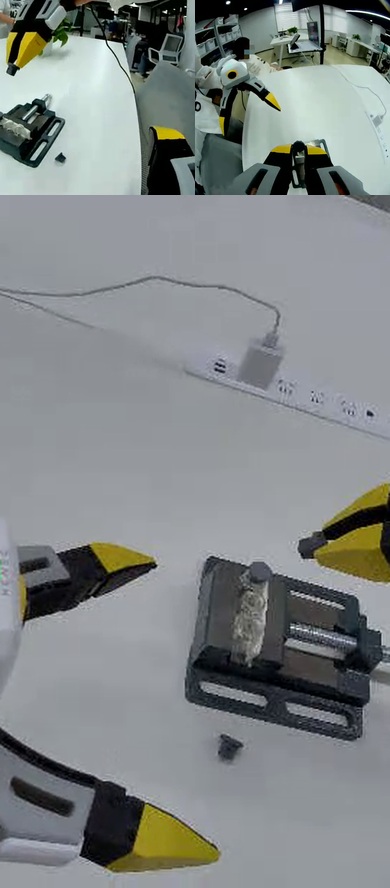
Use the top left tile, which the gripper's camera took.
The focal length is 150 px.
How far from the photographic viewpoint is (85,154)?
0.28 m

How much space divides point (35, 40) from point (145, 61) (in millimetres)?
2830

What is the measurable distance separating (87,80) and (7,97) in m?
0.33

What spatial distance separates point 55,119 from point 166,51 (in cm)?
237.3

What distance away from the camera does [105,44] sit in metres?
1.58

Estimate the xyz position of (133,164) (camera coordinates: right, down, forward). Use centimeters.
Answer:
(7.9, 13.7, 27.2)

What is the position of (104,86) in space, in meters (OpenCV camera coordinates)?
(0.028, -0.043, 0.579)

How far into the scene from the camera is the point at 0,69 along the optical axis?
524 millimetres

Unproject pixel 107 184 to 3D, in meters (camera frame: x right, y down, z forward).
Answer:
(0.026, 0.153, 0.223)

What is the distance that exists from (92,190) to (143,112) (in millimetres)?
292

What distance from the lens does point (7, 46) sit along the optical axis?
0.17 metres

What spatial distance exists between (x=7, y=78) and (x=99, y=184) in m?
0.48

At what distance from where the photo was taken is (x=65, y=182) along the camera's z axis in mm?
211

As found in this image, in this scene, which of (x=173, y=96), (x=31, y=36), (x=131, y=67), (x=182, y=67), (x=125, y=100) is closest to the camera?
(x=31, y=36)

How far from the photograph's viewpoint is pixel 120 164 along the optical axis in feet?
0.88

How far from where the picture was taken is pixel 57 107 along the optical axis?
39.7 cm

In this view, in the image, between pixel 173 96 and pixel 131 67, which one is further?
pixel 131 67

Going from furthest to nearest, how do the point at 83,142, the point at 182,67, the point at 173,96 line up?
the point at 182,67
the point at 173,96
the point at 83,142

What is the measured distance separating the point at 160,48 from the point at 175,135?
257.9 cm

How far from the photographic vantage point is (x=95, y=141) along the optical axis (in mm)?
314

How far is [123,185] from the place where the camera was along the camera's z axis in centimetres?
22.5

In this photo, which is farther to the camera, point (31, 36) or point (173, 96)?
point (173, 96)

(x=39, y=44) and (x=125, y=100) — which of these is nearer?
(x=39, y=44)
